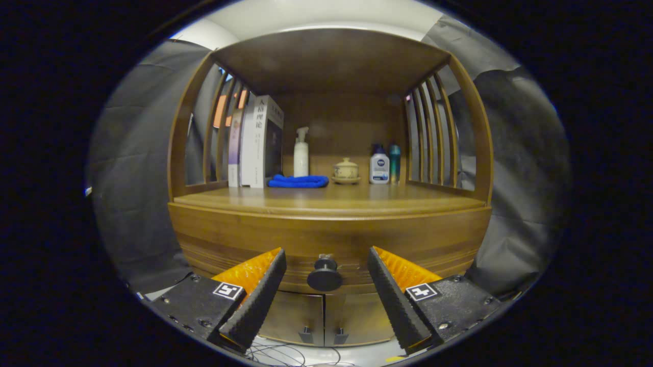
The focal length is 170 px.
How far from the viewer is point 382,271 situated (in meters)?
0.107

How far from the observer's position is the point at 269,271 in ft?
0.348

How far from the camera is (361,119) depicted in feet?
1.669

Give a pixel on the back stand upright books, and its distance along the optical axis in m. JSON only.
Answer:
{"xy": [257, 142], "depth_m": 0.358}

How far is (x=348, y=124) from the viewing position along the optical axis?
51.2 cm

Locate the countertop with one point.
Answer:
(357,200)

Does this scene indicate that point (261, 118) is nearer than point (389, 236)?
No

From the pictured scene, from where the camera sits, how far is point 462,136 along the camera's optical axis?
0.700m

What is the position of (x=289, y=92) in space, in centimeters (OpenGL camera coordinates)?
(-14.8, 39.4, -47.9)

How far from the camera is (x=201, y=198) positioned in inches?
8.92

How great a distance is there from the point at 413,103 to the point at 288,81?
0.398 meters

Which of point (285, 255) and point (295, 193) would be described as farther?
point (295, 193)

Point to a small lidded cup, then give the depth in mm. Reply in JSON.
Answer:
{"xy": [346, 169], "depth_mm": 453}

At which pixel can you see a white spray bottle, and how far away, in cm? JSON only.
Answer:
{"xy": [301, 152], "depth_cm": 47.9}

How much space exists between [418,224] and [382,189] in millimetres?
205

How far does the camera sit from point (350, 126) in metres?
0.513

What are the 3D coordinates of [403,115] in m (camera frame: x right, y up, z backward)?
(0.254, 0.301, -0.496)

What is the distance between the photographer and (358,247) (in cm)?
18.5

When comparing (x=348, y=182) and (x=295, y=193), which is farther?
(x=348, y=182)

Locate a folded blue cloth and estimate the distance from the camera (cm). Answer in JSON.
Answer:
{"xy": [298, 181], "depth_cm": 38.7}

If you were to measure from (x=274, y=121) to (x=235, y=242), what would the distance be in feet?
1.252

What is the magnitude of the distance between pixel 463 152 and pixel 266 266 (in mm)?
1055
